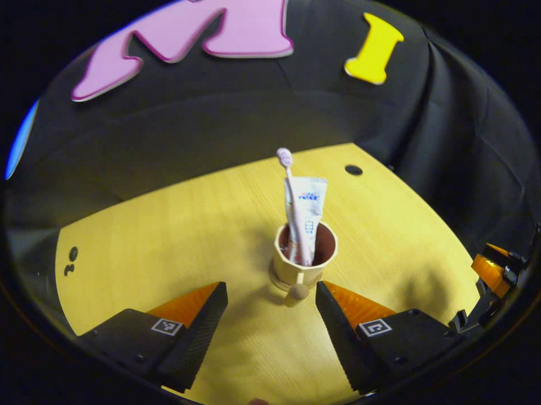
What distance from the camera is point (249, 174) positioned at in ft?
1.497

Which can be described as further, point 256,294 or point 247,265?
point 247,265

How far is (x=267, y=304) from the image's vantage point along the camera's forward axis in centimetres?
23.9

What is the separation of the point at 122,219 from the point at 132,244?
0.099m

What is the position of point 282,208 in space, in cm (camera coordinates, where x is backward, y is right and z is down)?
(-37.9, 2.4, 1.5)

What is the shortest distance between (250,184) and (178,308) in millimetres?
368

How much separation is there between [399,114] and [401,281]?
0.615 m

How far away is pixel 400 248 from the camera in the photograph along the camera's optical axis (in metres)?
0.303

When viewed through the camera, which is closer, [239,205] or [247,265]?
[247,265]

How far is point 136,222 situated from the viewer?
1.097 ft

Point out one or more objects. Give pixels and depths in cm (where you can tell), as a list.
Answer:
- light wooden desk [150, 241]: 30.6 cm
- cup [304, 265]

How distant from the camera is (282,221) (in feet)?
1.167

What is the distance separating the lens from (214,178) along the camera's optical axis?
1.454ft

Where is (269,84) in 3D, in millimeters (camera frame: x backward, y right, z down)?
(-261, -4, -242)

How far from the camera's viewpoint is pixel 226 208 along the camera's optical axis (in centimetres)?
37.7

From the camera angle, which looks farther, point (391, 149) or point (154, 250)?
point (391, 149)

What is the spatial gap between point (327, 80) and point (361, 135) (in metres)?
0.312

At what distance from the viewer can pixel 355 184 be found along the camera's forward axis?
0.440 meters
